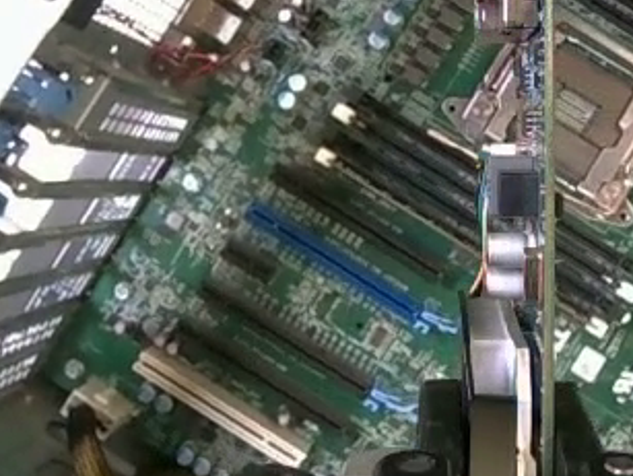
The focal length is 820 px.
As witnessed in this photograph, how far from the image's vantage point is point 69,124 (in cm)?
27.7

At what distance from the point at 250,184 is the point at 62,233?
3.43 inches

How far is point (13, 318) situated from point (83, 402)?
58 mm

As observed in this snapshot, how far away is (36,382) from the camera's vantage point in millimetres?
397

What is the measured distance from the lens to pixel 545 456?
0.440ft

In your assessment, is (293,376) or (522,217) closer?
(522,217)

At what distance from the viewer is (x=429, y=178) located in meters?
0.365

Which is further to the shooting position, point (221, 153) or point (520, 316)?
point (221, 153)

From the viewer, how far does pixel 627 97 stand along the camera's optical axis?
1.150 feet

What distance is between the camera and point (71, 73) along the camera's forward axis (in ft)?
0.893

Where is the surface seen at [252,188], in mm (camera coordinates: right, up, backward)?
(-28, 23, -379)

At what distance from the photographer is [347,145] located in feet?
1.194

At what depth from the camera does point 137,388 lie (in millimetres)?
392

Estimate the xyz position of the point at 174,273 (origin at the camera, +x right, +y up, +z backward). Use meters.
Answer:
(-0.063, -0.015, -0.387)

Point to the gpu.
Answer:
[520,192]

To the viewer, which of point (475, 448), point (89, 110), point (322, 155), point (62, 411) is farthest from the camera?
point (62, 411)

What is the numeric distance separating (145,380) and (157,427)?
0.022 meters

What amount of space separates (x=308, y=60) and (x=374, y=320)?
0.122 m
